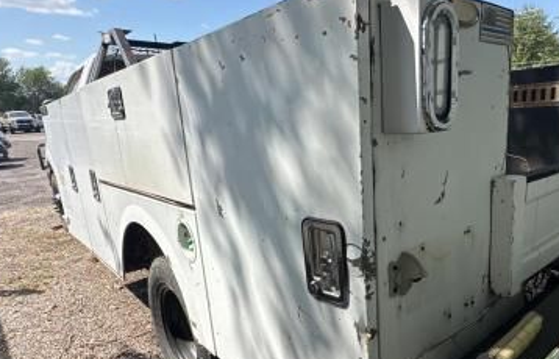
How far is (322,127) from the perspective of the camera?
49.0 inches

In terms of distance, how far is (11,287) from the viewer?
5.21 metres

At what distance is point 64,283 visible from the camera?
522cm

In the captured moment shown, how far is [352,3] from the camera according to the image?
111 cm

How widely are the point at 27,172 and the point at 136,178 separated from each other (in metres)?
14.0

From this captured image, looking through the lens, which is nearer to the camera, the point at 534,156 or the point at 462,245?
the point at 462,245

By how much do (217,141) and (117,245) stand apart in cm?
197

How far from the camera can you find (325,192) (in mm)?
1262

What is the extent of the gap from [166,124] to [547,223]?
5.66 feet

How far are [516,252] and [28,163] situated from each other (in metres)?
18.6

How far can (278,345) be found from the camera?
161cm

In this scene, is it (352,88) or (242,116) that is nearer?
(352,88)

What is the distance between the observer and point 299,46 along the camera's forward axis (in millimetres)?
1285

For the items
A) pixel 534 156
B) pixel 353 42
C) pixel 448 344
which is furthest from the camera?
pixel 534 156

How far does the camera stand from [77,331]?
13.1 feet

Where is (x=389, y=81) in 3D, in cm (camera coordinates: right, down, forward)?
(29, -25, 114)

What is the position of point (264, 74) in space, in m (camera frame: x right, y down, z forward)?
(-0.03, -0.32, 1.44)

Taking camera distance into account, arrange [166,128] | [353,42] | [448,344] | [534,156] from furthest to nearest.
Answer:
[534,156], [166,128], [448,344], [353,42]

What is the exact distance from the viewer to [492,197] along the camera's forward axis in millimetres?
1493

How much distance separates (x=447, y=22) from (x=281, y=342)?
3.83 feet

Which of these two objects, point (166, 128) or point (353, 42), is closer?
point (353, 42)

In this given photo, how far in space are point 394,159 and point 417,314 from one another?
49 centimetres

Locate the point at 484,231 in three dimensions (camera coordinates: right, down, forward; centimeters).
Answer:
(73, 18, 148)
